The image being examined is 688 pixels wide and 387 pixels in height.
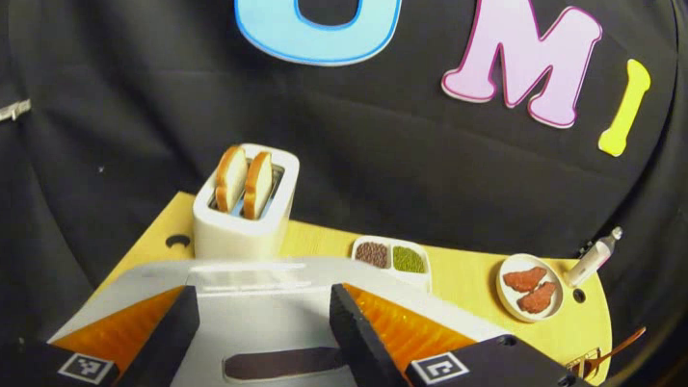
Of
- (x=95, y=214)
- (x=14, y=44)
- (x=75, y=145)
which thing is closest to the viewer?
(x=14, y=44)

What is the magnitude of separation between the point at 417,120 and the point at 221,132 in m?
0.37

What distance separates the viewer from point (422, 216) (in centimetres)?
66.9

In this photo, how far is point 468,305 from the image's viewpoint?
21.69 inches

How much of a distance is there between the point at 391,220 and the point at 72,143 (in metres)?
0.76

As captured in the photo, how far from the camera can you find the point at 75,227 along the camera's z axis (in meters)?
0.59

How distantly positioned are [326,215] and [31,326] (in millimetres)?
935

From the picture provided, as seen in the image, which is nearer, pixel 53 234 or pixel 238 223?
pixel 238 223

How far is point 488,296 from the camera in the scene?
578 millimetres

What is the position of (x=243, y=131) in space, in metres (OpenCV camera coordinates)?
(-0.186, -0.132, 0.542)

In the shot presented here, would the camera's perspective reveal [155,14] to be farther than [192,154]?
No

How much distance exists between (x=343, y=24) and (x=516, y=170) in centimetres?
48.6

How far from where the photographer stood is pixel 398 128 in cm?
54.6

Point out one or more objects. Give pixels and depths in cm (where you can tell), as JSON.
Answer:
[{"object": "toaster", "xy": [248, 208], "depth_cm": 41.9}, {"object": "divided dish", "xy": [392, 258], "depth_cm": 61.0}, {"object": "small bottle", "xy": [595, 256]}]

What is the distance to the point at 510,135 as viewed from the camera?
21.69 inches

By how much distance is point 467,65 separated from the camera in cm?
47.4

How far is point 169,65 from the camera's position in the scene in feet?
1.46

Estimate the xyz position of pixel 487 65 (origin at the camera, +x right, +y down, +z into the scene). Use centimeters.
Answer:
(27.5, -24.1, 46.9)
